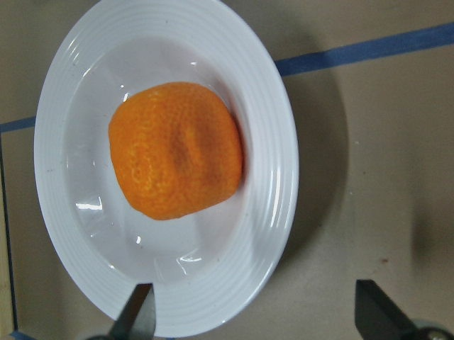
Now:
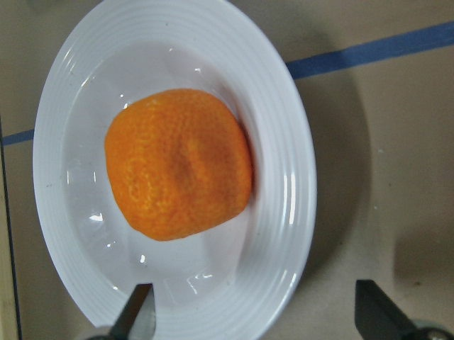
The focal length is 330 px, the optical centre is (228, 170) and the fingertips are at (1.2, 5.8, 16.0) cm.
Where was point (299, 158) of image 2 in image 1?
[284, 148]
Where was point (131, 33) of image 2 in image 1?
[132, 29]
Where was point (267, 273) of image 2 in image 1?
[252, 252]
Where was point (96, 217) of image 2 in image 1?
[95, 200]
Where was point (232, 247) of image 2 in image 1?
[223, 228]
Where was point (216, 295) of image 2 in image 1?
[207, 270]
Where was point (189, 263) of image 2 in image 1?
[182, 243]
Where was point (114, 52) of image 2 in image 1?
[116, 45]
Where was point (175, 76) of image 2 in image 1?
[174, 69]
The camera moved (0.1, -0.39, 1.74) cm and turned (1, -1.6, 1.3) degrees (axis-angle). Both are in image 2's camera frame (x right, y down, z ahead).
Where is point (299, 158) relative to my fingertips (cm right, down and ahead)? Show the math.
In image 1: (284, 148)
Lens distortion: small
Without the rotation = (284, 148) rotated by (-1, 1.6, -1.3) degrees = (293, 152)
Disparity in x = 293 − 299 = -6 px, too small to triangulate
Depth by eye ≈ 14.7 cm
Right of the camera = (x − centre x) × depth / focal length = (299 − 228) × 14.7 / 330 = 3.2 cm
Down from the camera = (y − centre y) × depth / focal length = (158 − 170) × 14.7 / 330 = -0.5 cm
Offset = (right, down, depth) − fingertips = (3.2, -0.5, 14.7) − (1.2, 5.8, 16.0) = (2.0, -6.3, -1.3) cm
Would closing now pinch that exact spot? no
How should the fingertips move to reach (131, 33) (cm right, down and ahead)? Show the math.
In image 1: (132, 29)
Lens distortion: small
Without the rotation = (132, 29) rotated by (-1, 1.6, -1.3) degrees = (140, 39)
Disparity in x = 140 − 131 = 9 px, too small to triangulate
Depth by eye ≈ 19.9 cm
Right of the camera = (x − centre x) × depth / focal length = (131 − 228) × 19.9 / 330 = -5.8 cm
Down from the camera = (y − centre y) × depth / focal length = (33 − 170) × 19.9 / 330 = -8.3 cm
Offset = (right, down, depth) − fingertips = (-5.8, -8.3, 19.9) − (1.2, 5.8, 16.0) = (-7.0, -14.1, 3.9) cm
Would closing now pinch that exact spot? no
